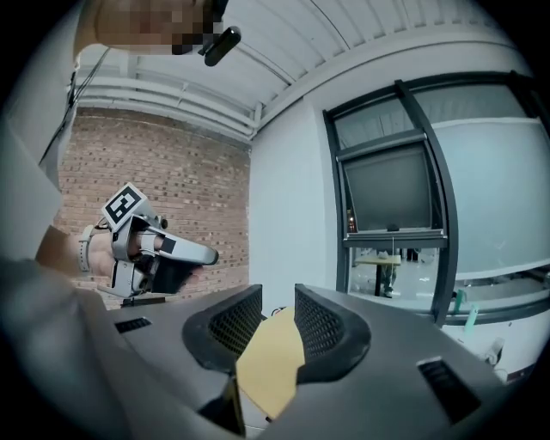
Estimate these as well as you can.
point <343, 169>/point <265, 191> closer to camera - point <343, 169>
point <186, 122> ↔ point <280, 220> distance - 1.7 meters
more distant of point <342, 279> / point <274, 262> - point <274, 262>
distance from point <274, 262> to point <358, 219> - 1.0 meters
